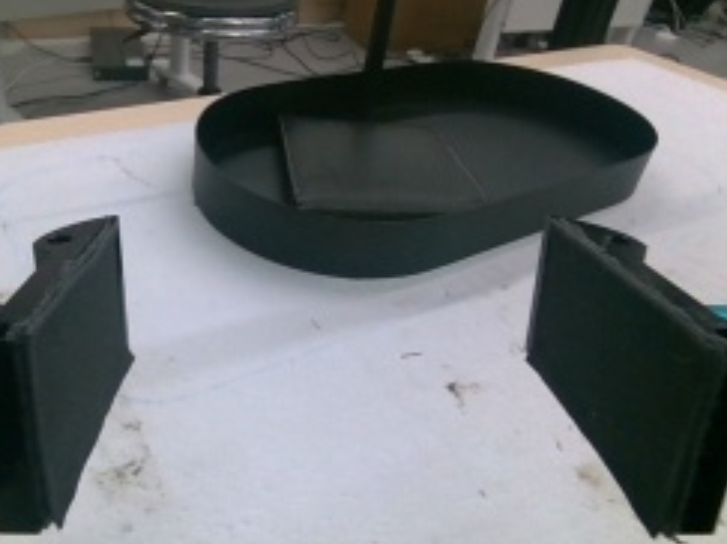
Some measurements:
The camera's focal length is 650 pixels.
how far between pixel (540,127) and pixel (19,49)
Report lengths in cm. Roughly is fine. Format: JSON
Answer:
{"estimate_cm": 219}
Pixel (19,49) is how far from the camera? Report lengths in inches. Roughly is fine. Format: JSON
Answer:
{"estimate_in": 82}
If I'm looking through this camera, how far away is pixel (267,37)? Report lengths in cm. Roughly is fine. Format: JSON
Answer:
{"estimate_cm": 113}
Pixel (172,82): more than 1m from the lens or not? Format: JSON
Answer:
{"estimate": true}
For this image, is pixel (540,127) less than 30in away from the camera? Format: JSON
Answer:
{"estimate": true}
